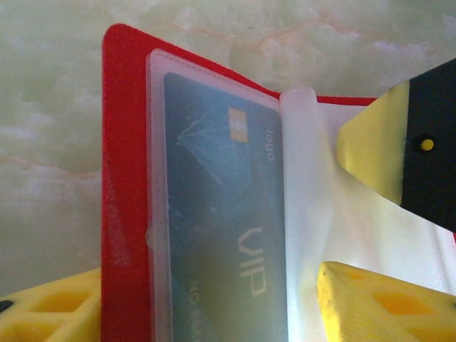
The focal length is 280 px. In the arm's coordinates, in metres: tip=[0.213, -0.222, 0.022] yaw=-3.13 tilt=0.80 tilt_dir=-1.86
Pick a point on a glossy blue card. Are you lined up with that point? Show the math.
Glossy blue card: at (221, 214)
Where the gripper would land if lowered vertically: (231, 258)
Offset right in the picture ≈ -0.008 m
Offset up in the picture ≈ 0.013 m
Picture right, in the arm's axes = (cos(yaw), sin(yaw)) = (cos(-3.13), sin(-3.13)) = (-1.000, -0.012)
Picture up, in the arm's axes = (-sin(yaw), cos(yaw)) = (0.012, -1.000)
Move = offset right × picture right + offset up × picture up = -0.008 × (-1.000, -0.012) + 0.013 × (0.012, -1.000) = (0.008, -0.013) m
New position = tip + move = (0.213, -0.222) + (0.008, -0.013) = (0.221, -0.235) m
Distance to move = √(0.008² + (-0.013)²) = 0.015 m
Lined up (within 0.02 m)? 0.015 < 0.02, so yes
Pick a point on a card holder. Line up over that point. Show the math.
Card holder: at (125, 214)
Where the gripper would land if lowered vertically: (231, 258)
Offset right in the picture ≈ -0.034 m
Offset up in the picture ≈ 0.010 m
Picture right, in the arm's axes = (cos(yaw), sin(yaw)) = (cos(-3.13), sin(-3.13)) = (-1.000, -0.012)
Picture up, in the arm's axes = (-sin(yaw), cos(yaw)) = (0.012, -1.000)
Move = offset right × picture right + offset up × picture up = -0.034 × (-1.000, -0.012) + 0.010 × (0.012, -1.000) = (0.034, -0.010) m
New position = tip + move = (0.213, -0.222) + (0.034, -0.010) = (0.247, -0.232) m
Distance to move = √(0.034² + (-0.010)²) = 0.035 m
Lined up to begin with (within 0.02 m)? 0.035 ≥ 0.02, so no
